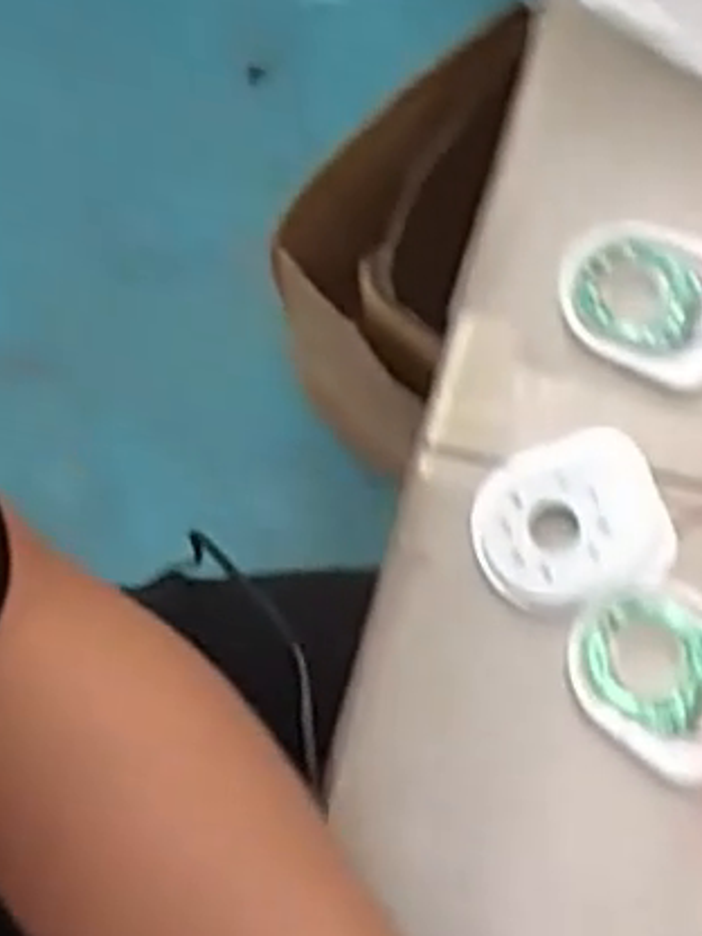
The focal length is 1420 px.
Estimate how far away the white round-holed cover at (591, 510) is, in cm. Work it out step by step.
Edge pixels: (475, 557), (662, 495)
True size ≈ 5.8 cm
Apparent size = sqrt((662 - 475)^2 + (557 - 495)^2) = 197 px
Distance from the camera = focal length * true size / apparent size = 1420 * 5.8 / 197 = 41.8 cm
